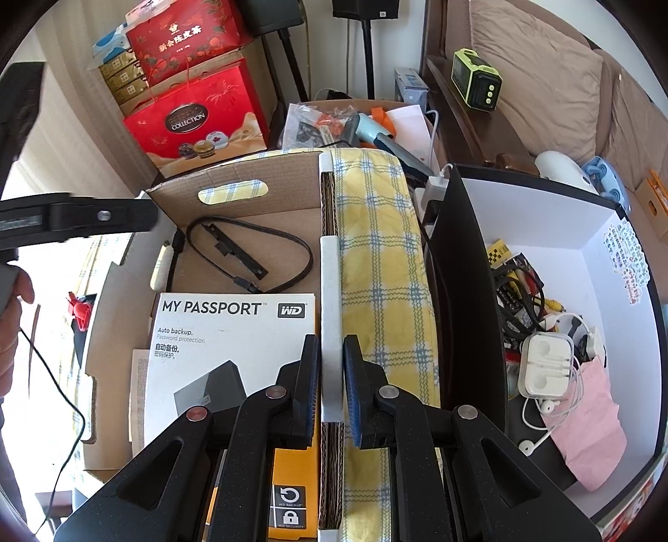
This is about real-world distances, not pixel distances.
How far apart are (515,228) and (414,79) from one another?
670mm

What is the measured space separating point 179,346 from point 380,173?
0.23 meters

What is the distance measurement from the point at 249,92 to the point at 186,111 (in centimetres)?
15.3

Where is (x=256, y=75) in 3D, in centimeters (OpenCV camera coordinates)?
(-18.4, -52.2, 49.3)

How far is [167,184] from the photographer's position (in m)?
0.19

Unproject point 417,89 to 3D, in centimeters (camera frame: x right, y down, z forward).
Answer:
(25.7, -54.1, 55.9)

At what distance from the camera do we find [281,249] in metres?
0.21

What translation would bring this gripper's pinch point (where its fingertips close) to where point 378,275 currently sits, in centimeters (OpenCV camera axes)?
(3.6, -3.8, 5.8)

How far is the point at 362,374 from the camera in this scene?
0.299ft

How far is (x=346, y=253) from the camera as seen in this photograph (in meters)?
0.20

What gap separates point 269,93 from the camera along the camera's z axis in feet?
2.03

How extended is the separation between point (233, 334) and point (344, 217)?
0.13 meters

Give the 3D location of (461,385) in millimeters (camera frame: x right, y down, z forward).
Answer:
(101, 81, 162)

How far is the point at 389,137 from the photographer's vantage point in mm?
519

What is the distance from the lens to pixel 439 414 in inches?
2.82

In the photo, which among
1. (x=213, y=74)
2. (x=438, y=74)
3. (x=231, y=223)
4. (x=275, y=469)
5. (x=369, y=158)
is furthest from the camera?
(x=438, y=74)

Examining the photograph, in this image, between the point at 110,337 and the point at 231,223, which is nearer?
the point at 110,337

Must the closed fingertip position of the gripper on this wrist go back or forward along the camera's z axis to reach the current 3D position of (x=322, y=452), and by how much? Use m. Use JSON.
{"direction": "back", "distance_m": 0.034}

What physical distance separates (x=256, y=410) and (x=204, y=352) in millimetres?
73

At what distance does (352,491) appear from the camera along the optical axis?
121 mm

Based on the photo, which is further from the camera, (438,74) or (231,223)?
(438,74)

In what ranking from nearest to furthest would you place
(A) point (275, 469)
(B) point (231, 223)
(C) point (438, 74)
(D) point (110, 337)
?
(A) point (275, 469), (D) point (110, 337), (B) point (231, 223), (C) point (438, 74)

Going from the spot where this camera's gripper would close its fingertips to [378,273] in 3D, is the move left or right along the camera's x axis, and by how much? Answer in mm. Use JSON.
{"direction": "right", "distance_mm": 36}

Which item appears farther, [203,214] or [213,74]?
[213,74]

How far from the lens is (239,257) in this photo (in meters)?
0.20

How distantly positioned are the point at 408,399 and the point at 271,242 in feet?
0.56

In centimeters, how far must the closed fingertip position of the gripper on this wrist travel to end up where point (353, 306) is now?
5.5
